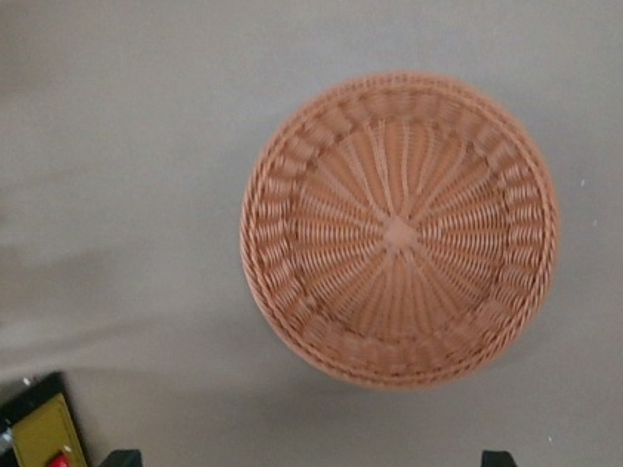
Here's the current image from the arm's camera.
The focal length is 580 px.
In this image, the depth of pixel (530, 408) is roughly 0.583 meters.
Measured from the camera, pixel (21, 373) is 0.627 meters away.
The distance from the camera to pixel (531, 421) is 0.584 meters.
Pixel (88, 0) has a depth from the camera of 0.587 meters.
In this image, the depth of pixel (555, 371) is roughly 0.577 meters.
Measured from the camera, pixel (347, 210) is 0.568 meters away.
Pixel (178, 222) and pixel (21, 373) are 0.238 meters apart.
